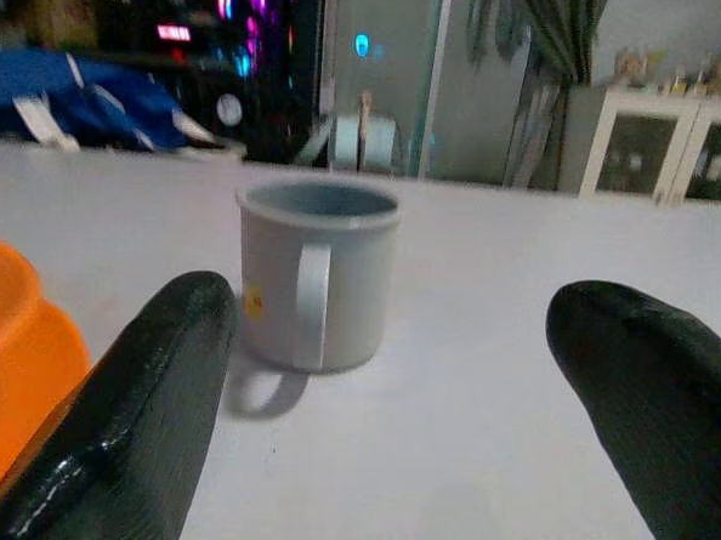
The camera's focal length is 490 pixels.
[request] whats closer to the camera point (568, 348) or point (239, 296)
[reply] point (568, 348)
[request] How distant is point (249, 458) from point (239, 296)? Measure in cm.
[reply] about 13.3cm
[request] Compute the depth of point (249, 458) in camera coordinates. Measure in cm.
[reply] about 18.5cm
[request] how far is it point (181, 362) to point (84, 414)
Measure in cm.
[reply] about 1.5cm
[request] Between point (30, 46) and point (181, 362), which is at greater depth?
[reply] point (30, 46)
[request] Need depth of point (43, 26) from the camera. Measure in cm.
[reply] about 107.8cm
[request] Estimate the distance from the camera to point (84, 414). Measure in cm.
[reply] about 5.7cm
